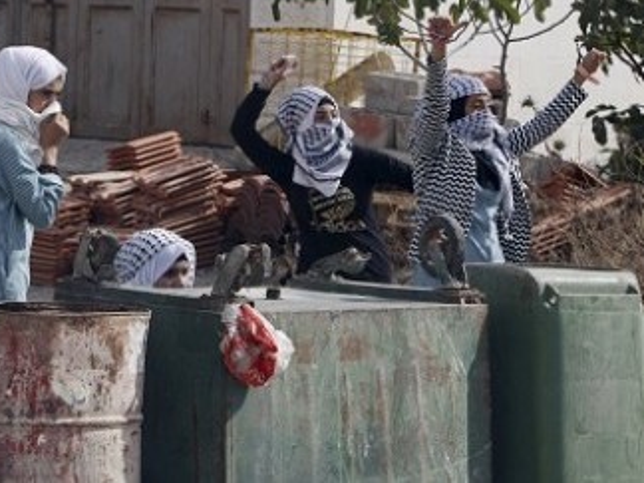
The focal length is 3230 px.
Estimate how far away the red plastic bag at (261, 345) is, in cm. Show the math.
Edge pixels: (222, 312), (287, 367)
Real size ≈ 19.1 cm
Size in pixels = sqrt((287 - 222)^2 + (367 - 312)^2) = 85 px
Distance = focal length * real size / size in pixels = 3230 * 19.1 / 85 = 725.8 cm
